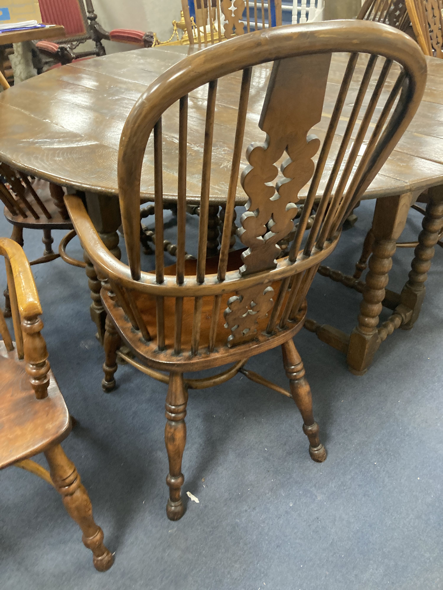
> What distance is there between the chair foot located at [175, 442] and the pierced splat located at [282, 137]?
About 0.94 m.
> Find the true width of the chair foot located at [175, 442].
I'd estimate 0.06 m.
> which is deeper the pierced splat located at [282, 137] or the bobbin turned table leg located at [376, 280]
The bobbin turned table leg is more distant.
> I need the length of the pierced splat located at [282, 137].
0.40 m end to end.
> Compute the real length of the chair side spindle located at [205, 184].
I'd guess 0.37 m.
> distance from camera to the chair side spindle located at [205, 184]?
I'd estimate 1.03 m.
